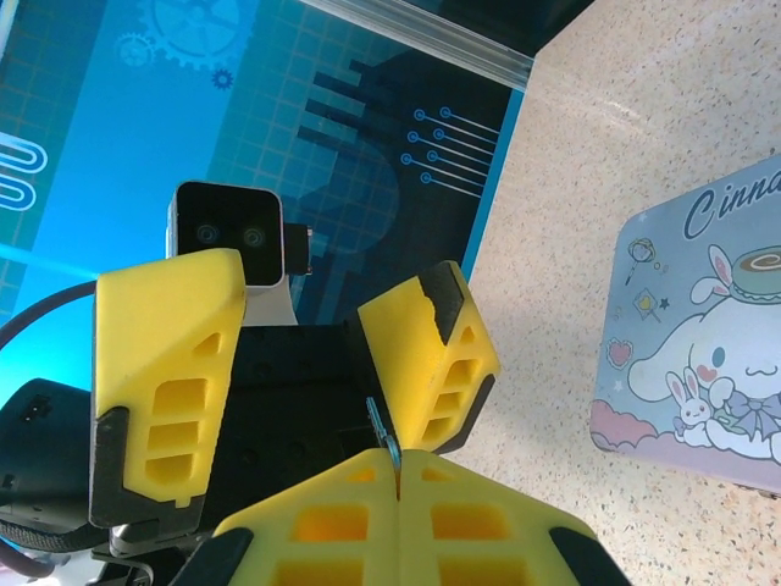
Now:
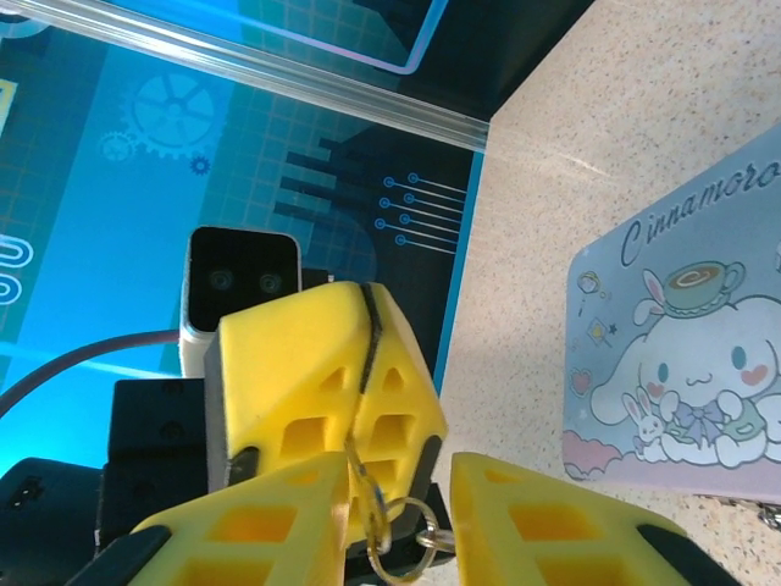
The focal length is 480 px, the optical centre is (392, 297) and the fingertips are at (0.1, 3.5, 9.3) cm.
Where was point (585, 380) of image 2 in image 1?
[625, 351]
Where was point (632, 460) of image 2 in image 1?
[670, 441]
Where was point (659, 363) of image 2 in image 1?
[715, 346]
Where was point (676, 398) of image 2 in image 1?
[730, 386]
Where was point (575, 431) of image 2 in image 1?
[607, 402]
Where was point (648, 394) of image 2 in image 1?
[697, 377]
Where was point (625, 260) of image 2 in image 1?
[689, 232]
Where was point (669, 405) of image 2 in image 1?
[720, 392]
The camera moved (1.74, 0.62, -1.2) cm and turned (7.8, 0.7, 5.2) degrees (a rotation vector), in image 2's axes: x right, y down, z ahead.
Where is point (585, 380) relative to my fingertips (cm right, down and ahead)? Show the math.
In image 1: (625, 351)
Lens distortion: small
Corrected for the turn = (625, 351) rotated by (-7.8, -0.7, -5.2) degrees = (630, 396)
Disparity in x = 630 - 585 = 45 px
Pixels from centre = 630 - 392 = 238 px
Depth = (focal length * move right - pixels from centre * move ahead) / disparity = (480 * 1.74 - 238 * (-1.2)) / 45 = (835.2 - (-285.6)) / 45 = 1120.8 / 45 = 24.9 cm
Right of the camera = (x - centre x) * depth / focal length = (585 - 392) * 24.9 / 480 = 10.0 cm
Down from the camera = (y - centre y) * depth / focal length = (380 - 297) * 24.9 / 480 = 4.3 cm
Offset = (right, down, depth) - fingertips = (10.0, 4.3, 24.9) - (0.1, 3.5, 9.3) = (9.9, 0.8, 15.6) cm
Between the fingers? no
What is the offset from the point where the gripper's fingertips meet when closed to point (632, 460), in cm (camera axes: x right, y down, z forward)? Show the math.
In image 1: (670, 441)
Lens distortion: small
Corrected for the turn = (670, 441) rotated by (-7.8, -0.7, -5.2) degrees = (691, 487)
Disparity in x = 691 - 632 = 59 px
Pixels from centre = 691 - 392 = 299 px
Depth = (focal length * move right - pixels from centre * move ahead) / disparity = (480 * 1.74 - 299 * (-1.2)) / 59 = (835.2 - (-358.8)) / 59 = 1194 / 59 = 20.2 cm
Right of the camera = (x - centre x) * depth / focal length = (632 - 392) * 20.2 / 480 = 10.1 cm
Down from the camera = (y - centre y) * depth / focal length = (460 - 297) * 20.2 / 480 = 6.9 cm
Offset = (right, down, depth) - fingertips = (10.1, 6.9, 20.2) - (0.1, 3.5, 9.3) = (10.0, 3.4, 10.9) cm
Between the fingers? no
